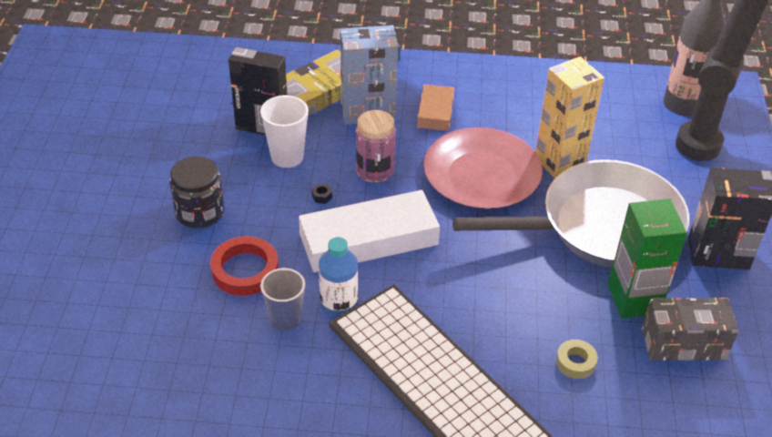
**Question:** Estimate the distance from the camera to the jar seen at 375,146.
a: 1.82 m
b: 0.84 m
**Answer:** a

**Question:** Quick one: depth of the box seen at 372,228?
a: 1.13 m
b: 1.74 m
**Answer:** b

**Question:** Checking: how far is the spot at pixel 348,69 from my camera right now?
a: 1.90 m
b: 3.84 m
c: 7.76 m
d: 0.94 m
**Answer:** a

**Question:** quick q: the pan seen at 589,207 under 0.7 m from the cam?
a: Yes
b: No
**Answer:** b

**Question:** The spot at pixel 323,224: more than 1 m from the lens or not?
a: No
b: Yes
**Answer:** b

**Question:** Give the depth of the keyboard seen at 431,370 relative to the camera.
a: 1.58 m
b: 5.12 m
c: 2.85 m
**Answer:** a

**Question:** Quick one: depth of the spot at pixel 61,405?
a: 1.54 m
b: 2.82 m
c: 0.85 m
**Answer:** a

